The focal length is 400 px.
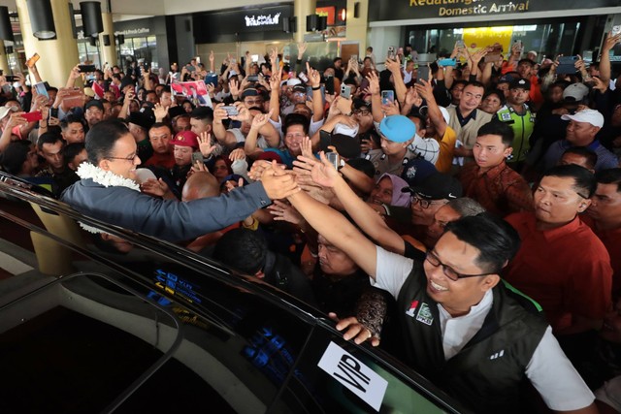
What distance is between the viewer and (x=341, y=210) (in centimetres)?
257

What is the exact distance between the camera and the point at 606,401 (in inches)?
59.6

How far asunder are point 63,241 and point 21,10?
11.5 metres

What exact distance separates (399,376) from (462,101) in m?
4.05

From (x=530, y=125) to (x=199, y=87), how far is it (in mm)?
4082

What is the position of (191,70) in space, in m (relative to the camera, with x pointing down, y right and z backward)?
(-3.59, -3.12, -10.48)

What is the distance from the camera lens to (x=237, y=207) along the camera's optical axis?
73.6 inches

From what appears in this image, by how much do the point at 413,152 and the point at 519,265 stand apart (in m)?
1.81

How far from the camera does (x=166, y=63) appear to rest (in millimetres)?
20531

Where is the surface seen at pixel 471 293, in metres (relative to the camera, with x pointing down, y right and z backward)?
(0.33, 0.61, -1.52)

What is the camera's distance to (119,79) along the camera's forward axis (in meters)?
10.9

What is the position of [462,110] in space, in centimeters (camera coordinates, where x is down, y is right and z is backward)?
(-110, 173, -454)

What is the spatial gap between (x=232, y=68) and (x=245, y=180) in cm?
725

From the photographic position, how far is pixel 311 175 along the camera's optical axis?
2162 mm

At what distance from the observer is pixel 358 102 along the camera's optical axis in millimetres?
5617

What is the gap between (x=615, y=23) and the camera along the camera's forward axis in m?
11.2

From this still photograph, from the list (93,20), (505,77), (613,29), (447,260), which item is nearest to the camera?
(447,260)

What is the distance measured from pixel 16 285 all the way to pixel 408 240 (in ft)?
5.75

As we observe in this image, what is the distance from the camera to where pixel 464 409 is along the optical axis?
105 centimetres

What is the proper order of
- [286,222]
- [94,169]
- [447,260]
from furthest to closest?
[286,222]
[94,169]
[447,260]

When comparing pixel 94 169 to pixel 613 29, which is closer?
pixel 94 169

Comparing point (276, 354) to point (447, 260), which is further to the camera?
point (447, 260)
